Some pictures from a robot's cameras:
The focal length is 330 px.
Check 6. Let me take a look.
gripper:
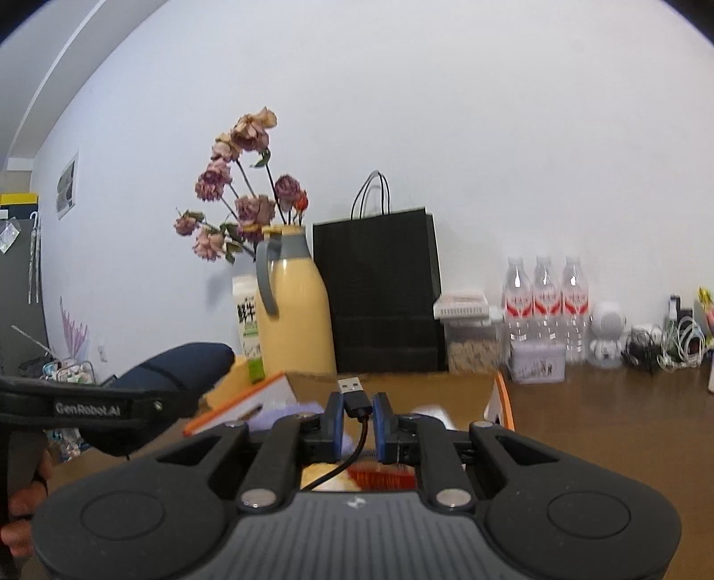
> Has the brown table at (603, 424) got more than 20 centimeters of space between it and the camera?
Yes.
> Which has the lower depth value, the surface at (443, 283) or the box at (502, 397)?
box at (502, 397)
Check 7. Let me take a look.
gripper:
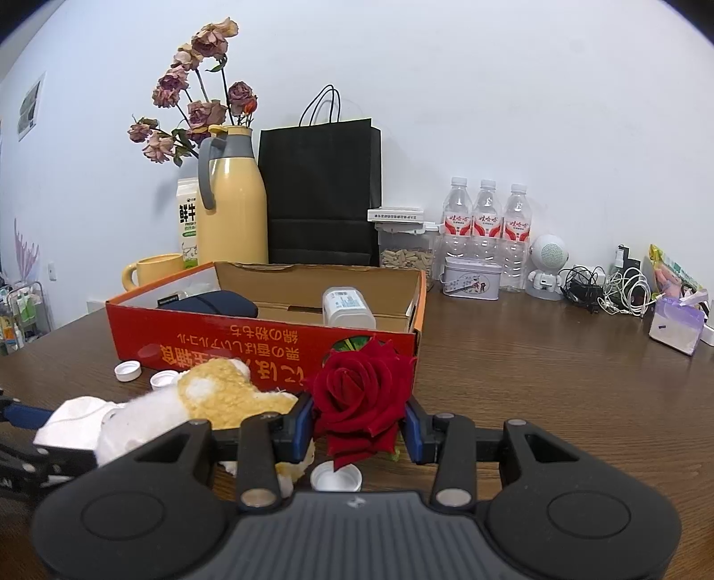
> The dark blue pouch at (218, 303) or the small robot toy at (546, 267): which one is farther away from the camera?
small robot toy
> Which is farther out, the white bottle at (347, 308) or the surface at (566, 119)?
surface at (566, 119)
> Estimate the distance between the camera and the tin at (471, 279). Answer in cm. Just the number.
56.9
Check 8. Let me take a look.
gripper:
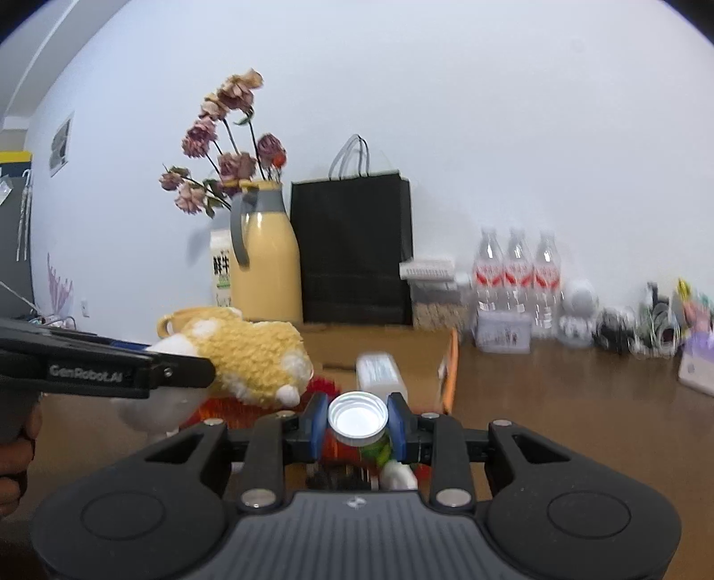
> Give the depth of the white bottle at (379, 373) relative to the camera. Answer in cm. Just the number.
31.1
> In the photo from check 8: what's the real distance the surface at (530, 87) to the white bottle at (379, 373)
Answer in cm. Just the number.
71.4
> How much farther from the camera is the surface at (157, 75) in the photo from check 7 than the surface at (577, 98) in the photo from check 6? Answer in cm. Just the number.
19.6
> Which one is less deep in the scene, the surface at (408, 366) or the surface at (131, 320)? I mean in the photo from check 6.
surface at (408, 366)
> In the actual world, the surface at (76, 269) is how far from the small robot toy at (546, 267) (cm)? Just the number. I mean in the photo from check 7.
167.9
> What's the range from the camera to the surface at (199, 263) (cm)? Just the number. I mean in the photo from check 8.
93.9
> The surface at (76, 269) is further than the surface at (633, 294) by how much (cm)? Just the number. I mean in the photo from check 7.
53.9
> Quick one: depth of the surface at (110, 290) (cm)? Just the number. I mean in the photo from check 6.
120.6
